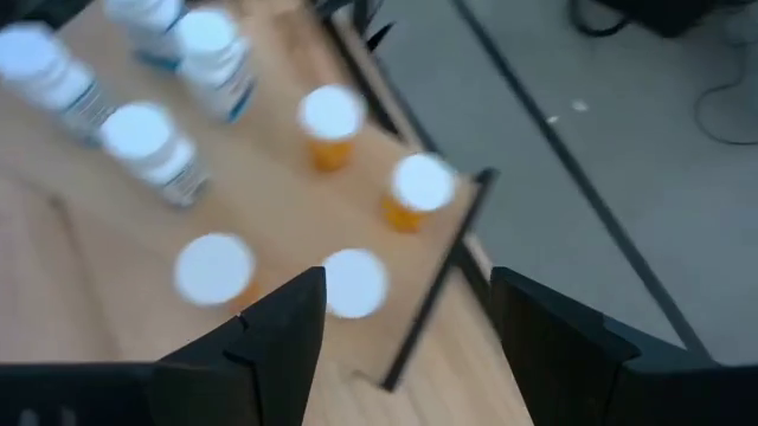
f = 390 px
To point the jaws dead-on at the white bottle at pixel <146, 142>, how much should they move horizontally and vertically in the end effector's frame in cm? Left: 15.4 centimeters, then up: 1.4 centimeters
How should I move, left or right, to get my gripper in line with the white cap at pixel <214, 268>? Left
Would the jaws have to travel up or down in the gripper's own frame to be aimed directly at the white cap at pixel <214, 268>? Down
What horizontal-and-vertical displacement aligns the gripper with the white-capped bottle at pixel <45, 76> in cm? Left: 22.6 centimeters, then up: 5.3 centimeters
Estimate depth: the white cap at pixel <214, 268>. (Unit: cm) Approx. 23.5 centimeters
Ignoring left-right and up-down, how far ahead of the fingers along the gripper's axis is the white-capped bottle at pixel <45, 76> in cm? Approx. 16.7 centimeters
